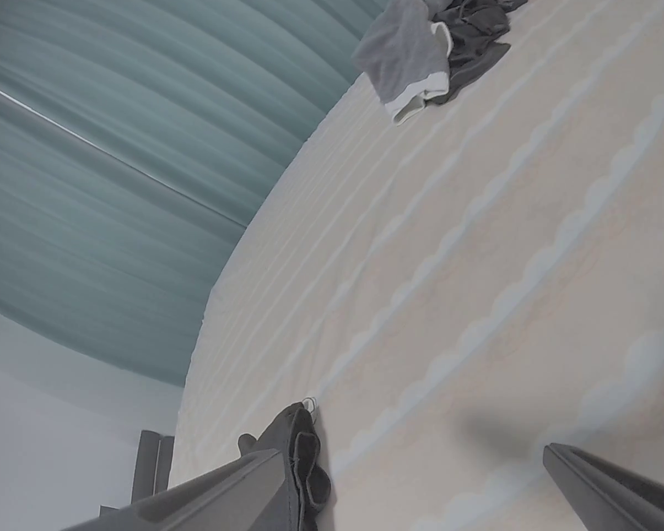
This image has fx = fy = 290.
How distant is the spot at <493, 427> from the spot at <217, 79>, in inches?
68.5 inches
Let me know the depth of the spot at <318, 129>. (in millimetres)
1173 millimetres
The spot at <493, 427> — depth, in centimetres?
10.9 centimetres
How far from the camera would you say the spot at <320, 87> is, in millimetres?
1431 millimetres
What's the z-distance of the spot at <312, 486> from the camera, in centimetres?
18.4 centimetres
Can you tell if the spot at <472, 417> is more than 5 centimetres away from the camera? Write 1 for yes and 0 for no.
1
